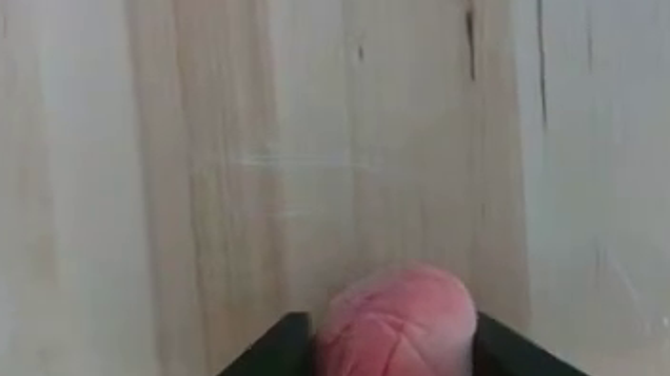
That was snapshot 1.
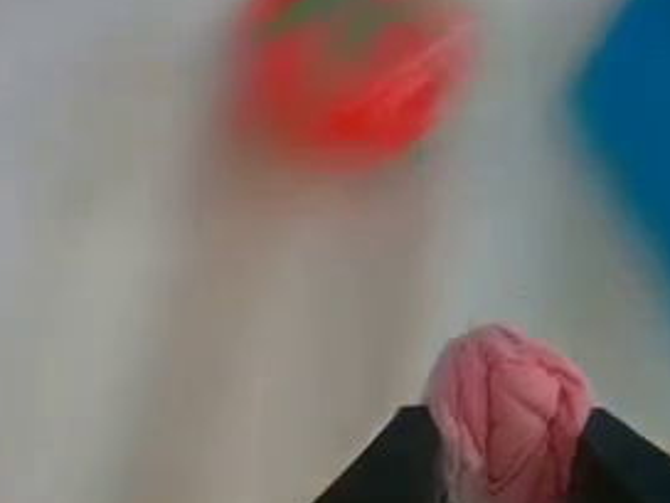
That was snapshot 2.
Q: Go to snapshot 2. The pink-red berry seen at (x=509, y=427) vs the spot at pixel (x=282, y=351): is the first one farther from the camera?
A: No
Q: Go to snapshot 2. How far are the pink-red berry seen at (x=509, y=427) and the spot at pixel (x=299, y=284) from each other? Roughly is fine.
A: The distance is about 0.13 m.
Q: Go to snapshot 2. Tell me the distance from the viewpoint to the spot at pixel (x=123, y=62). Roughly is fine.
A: The spot at pixel (x=123, y=62) sits about 0.23 m away.
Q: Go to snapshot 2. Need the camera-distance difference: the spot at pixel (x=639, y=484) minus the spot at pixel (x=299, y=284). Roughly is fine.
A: That's about -0.14 m.
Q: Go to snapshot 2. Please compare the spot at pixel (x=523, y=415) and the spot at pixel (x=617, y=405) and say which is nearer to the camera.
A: Pretty sure it's the spot at pixel (x=523, y=415).
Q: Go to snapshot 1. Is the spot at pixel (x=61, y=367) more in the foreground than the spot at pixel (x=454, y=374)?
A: No
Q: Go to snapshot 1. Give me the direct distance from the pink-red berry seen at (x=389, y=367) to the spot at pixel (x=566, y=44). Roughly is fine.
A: approx 0.07 m
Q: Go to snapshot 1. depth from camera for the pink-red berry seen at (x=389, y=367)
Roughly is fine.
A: Somewhere near 0.09 m.
